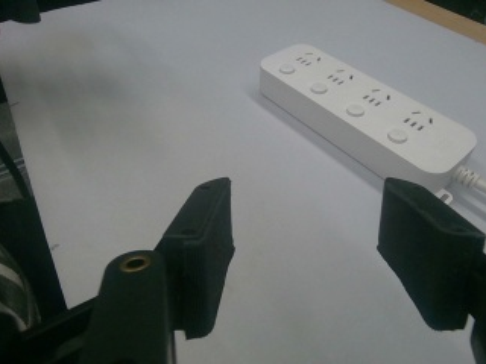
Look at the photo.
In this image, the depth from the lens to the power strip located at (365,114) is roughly 26 centimetres.
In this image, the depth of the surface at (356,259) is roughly 21 centimetres.
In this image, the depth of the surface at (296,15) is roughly 45 centimetres.
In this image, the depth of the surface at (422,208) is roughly 8 centimetres.
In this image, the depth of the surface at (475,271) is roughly 7 centimetres.
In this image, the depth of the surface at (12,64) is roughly 40 centimetres.
